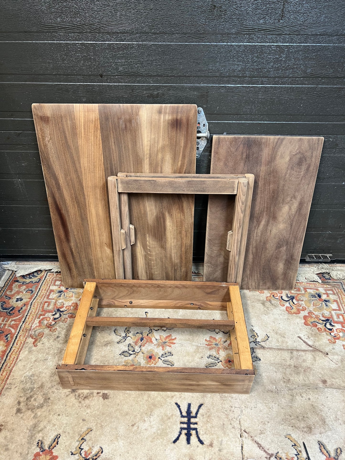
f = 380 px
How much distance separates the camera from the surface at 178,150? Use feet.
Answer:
4
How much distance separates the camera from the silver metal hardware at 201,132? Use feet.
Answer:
4
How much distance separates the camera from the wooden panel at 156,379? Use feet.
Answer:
3
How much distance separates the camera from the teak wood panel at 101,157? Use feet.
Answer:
4
